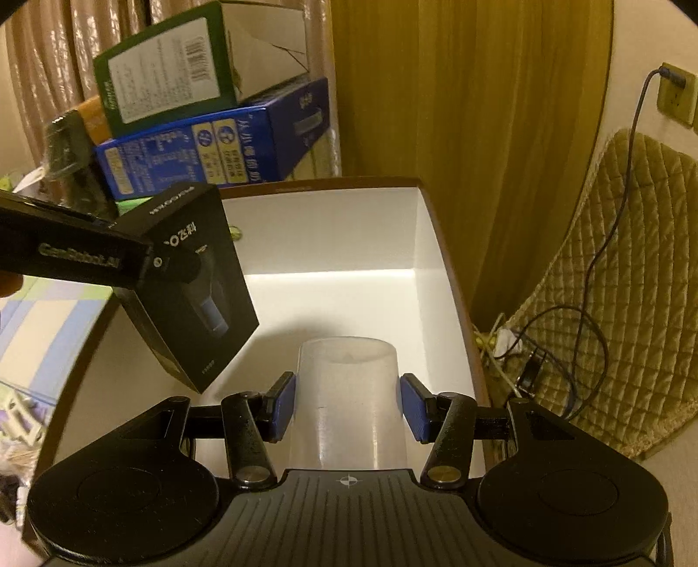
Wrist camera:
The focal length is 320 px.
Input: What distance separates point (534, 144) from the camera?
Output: Approx. 467 millimeters.
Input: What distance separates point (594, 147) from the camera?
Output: Approx. 447 millimeters.
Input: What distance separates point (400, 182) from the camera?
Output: Approx. 294 millimeters.
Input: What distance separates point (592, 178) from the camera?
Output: Approx. 416 millimeters.
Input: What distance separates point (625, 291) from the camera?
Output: Approx. 369 millimeters.
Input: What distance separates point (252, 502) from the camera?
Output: Approx. 49 millimeters.
